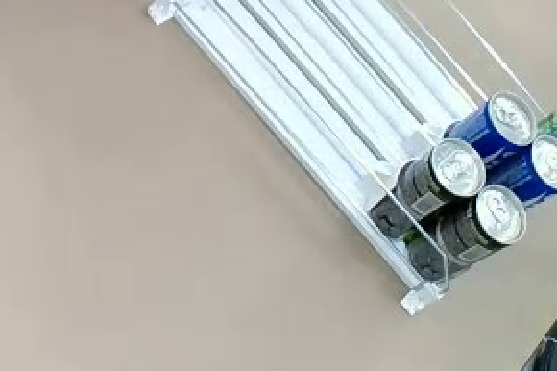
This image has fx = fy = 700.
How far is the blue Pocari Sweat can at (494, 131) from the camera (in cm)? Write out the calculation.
Real size ≈ 4.8 cm
Opposite edges: (478, 108), (510, 153)
Size in pixels = sqrt((510 - 478)^2 + (153 - 108)^2) = 55 px
Distance from the camera = focal length * real size / size in pixels = 700 * 4.8 / 55 = 61.1 cm
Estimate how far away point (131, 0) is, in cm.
60.0
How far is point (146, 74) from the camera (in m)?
0.587
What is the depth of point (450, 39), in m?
0.786
